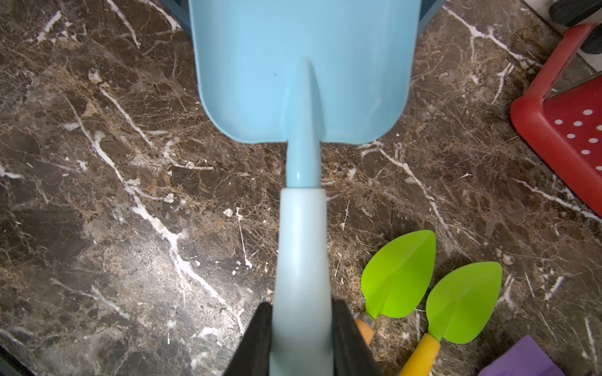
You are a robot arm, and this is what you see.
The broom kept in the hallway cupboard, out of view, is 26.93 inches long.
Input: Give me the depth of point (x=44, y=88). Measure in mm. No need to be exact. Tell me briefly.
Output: Close to 235 millimeters.
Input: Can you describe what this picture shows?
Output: A gripper's dark fingers are at the handle of a light blue scoop-like tool above a brown marbled surface, with two green leaf-shaped pieces, a red item with white dots and part of something purple nearby.
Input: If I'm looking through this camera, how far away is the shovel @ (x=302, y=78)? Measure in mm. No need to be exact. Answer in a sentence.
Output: That's 88 millimeters.
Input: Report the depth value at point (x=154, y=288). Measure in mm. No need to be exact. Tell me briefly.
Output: About 226 millimeters.
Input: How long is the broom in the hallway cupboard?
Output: 26.93 inches
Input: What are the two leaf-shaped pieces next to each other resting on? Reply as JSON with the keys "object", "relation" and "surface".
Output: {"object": "two green leaf-shaped pieces", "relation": "on", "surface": "brown marbled surface with white veins"}
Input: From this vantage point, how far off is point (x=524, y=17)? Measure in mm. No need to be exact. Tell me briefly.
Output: Estimated at 321 millimeters.
